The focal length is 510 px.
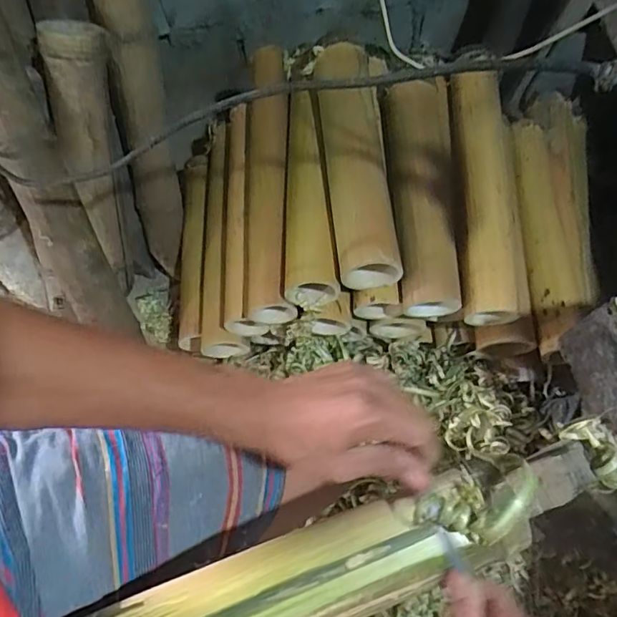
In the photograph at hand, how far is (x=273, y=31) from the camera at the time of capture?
104.3cm

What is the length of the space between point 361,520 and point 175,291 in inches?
26.20

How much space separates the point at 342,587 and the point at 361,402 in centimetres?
12.0

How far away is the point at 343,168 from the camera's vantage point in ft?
2.128

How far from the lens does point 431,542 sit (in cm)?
34.6

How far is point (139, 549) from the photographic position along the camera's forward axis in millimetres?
403

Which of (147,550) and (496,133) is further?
(496,133)

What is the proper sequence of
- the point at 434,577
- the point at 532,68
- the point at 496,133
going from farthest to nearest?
the point at 532,68
the point at 496,133
the point at 434,577

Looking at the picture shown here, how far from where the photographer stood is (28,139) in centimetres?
60.6

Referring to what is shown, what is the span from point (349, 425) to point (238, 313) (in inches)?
15.36

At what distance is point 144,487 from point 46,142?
0.441 metres

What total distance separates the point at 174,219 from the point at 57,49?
300mm

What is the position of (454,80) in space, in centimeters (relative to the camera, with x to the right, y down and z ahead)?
(20.4, -31.9, 71.7)

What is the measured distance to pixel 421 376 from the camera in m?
0.741

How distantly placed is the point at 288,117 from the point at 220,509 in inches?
21.10

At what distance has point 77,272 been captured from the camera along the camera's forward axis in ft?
2.289

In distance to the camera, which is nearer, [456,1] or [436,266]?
[436,266]

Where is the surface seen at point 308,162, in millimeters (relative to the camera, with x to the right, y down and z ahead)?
(0, -198, 693)

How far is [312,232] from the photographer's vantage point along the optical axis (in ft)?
2.144

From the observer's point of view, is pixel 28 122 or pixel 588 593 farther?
pixel 588 593

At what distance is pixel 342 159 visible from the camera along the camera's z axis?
652mm

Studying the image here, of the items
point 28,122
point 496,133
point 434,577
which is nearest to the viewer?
point 434,577

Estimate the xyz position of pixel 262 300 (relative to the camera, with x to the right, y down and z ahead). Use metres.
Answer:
(-0.060, -0.010, 0.663)
